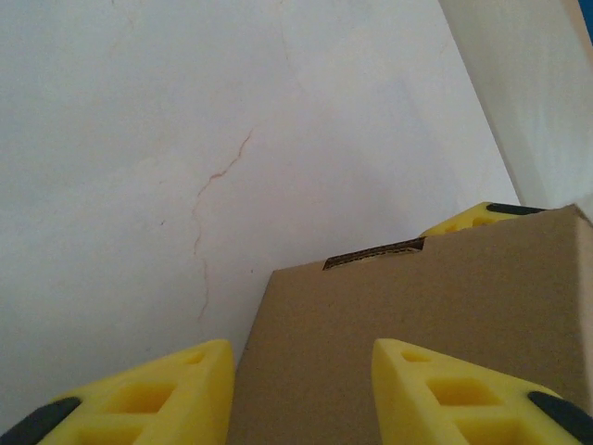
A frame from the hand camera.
**Question:** Please determine whether the spot at column 476, row 370 is closer to the camera than the spot at column 487, row 253.
**Answer:** Yep.

**Question:** Please determine whether the spot at column 209, row 84 is closer to the camera than the spot at column 473, row 74.
**Answer:** Yep.

**Question:** Please determine whether the spot at column 351, row 15 is closer to the camera than the spot at column 442, row 348.
**Answer:** Nope.

**Question:** What is the depth value of the spot at column 220, row 312?
**Answer:** Around 19.5cm.

**Question:** Could you work out the distance between the spot at column 220, row 312 and the spot at column 487, row 253?
**Answer:** Around 13.3cm.

**Question:** How distant is the spot at column 209, row 84 from the spot at column 442, row 348?
**Answer:** Around 18.8cm.

